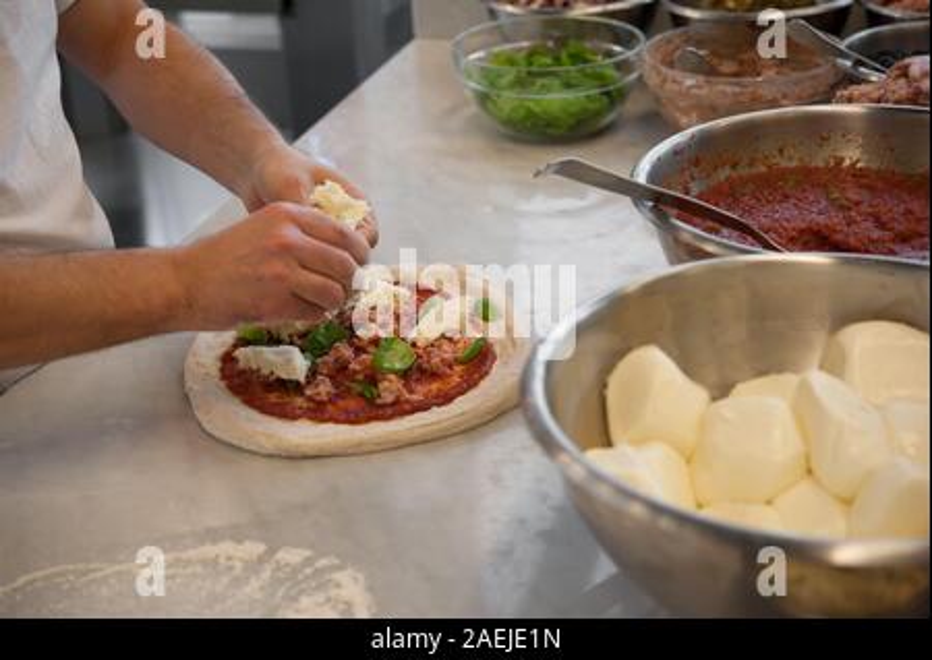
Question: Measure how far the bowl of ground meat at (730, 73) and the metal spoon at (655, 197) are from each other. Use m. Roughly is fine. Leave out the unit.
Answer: 0.5

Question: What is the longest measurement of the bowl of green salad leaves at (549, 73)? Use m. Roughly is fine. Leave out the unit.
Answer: 0.2

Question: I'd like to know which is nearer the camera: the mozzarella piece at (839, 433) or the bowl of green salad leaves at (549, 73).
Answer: mozzarella piece

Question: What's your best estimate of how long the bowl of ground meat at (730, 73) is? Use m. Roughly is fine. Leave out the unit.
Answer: 0.2

